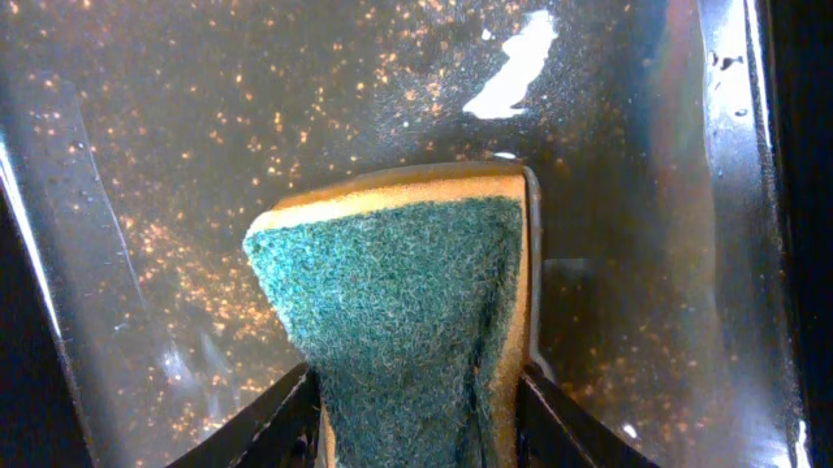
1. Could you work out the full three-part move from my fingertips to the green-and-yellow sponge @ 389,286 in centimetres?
Left by 0.4cm, up by 2.8cm, back by 0.2cm
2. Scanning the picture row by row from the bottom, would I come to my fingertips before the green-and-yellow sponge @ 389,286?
Yes
